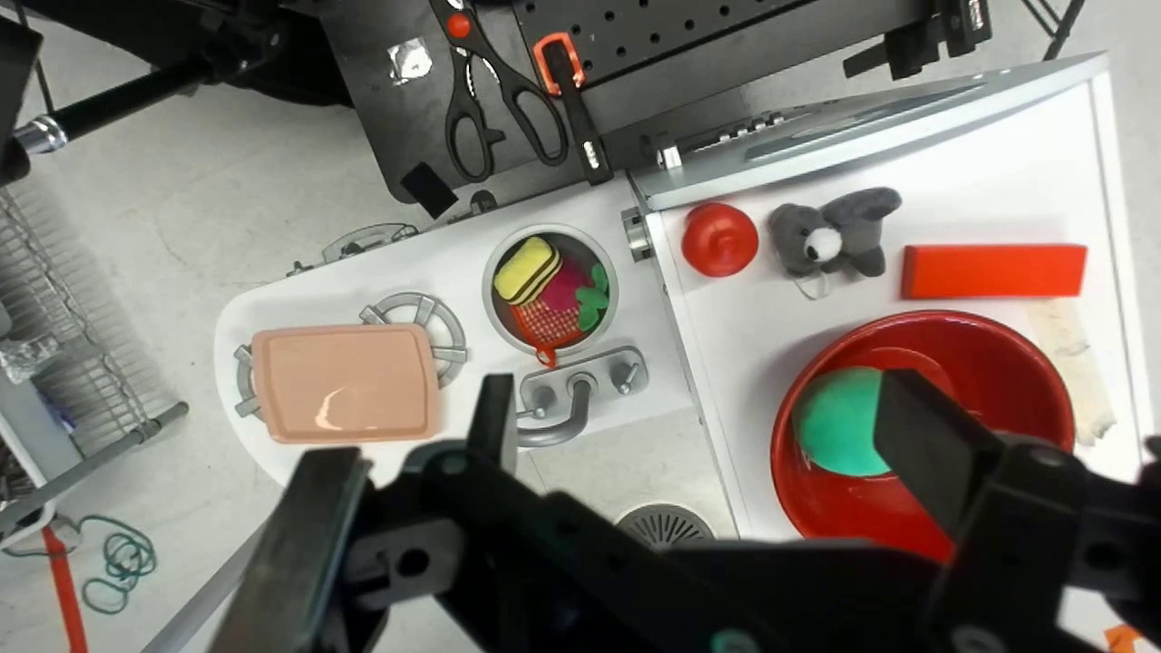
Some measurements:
> To land on the grey plush toy located at (x=828, y=237), should the red bowl located at (x=973, y=356) move up or down on screen?
Up
> From the grey plush toy located at (x=828, y=237) to the orange block located at (x=949, y=270): what is the 3D move in camera-relative left/right, up/down and forward/back?
Right 7.9 centimeters, then down 1.5 centimeters, then forward 2.8 centimeters
> In terms of width, is the orange block located at (x=949, y=270) smaller than 1 centimeter?
No
